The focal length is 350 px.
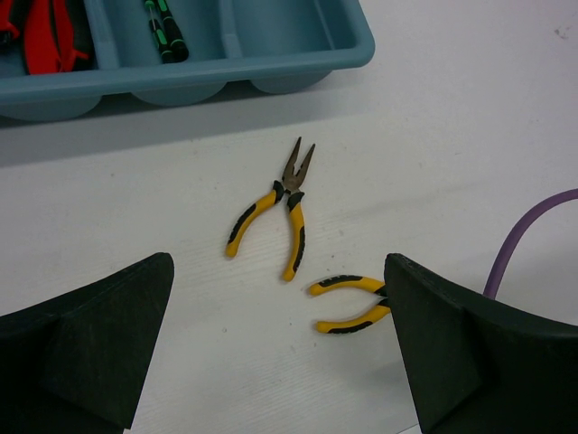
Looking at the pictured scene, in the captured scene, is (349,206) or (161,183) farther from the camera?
(349,206)

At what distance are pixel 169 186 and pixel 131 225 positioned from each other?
0.174 ft

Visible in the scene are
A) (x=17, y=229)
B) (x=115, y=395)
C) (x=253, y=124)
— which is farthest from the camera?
(x=253, y=124)

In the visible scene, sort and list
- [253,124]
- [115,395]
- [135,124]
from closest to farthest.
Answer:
[115,395] → [135,124] → [253,124]

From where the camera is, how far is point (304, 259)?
0.370m

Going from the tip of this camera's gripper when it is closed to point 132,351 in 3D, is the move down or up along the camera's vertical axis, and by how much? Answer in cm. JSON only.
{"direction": "down", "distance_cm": 2.5}

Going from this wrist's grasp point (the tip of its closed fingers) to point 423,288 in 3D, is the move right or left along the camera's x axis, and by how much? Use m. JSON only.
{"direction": "right", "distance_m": 0.046}

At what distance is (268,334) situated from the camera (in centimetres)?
34.1

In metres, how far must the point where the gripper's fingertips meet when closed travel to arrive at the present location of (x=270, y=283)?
0.211

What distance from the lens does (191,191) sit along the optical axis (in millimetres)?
361

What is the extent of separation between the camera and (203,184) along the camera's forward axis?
0.366 m

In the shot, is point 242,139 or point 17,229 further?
point 242,139

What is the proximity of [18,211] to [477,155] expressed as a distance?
1.717 ft

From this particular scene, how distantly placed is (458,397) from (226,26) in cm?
38.0

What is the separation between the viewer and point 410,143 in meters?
0.444

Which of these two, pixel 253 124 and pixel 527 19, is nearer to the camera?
pixel 253 124

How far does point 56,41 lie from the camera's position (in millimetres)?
338

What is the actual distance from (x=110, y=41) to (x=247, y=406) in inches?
14.13

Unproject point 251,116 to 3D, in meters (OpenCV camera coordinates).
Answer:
(-0.045, -0.120, 0.401)

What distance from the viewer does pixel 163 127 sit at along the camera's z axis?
37.3cm

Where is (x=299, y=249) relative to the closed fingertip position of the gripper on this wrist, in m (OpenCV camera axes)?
(0.014, 0.011, 0.209)

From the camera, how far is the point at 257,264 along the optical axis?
14.06 inches

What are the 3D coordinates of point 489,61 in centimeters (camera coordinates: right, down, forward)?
(29.7, -23.9, 52.2)

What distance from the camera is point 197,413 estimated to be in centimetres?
30.9

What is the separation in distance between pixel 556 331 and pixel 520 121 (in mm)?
545

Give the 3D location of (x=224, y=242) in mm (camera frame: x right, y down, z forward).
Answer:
(-67, 21, 355)

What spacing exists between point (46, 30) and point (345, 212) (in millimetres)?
351
